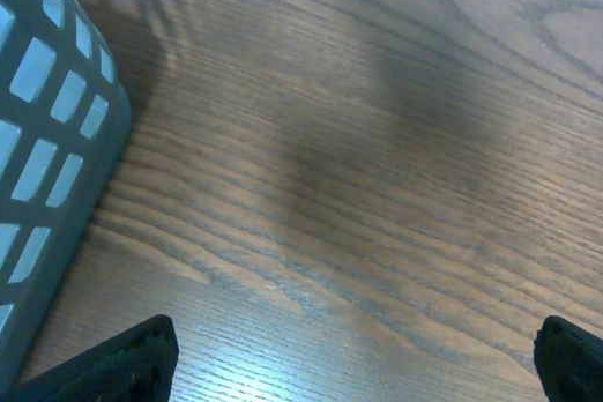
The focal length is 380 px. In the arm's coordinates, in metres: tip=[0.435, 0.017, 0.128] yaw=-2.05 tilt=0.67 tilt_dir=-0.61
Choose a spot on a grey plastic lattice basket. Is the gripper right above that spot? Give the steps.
Grey plastic lattice basket: pixel (56, 103)
Going straight down, the gripper lands at: (329, 303)
Error right in the image: about -0.119 m
Error up in the image: about 0.084 m
Image right, in the arm's axes = (cos(yaw), sin(yaw)) = (cos(-2.05), sin(-2.05)) = (-0.461, -0.887)
Image up, in the arm's axes = (-sin(yaw), cos(yaw)) = (0.887, -0.461)
Move = error right * image right + error up * image up = -0.119 * (-0.461, -0.887) + 0.084 * (0.887, -0.461) = (0.129, 0.067) m
Target = tip + move = (0.435, 0.017) + (0.129, 0.067) = (0.564, 0.084) m
Distance to move = sqrt(0.129^2 + 0.067^2) = 0.145 m
Lined up (within 0.02 m)? 0.145 >= 0.02, so no
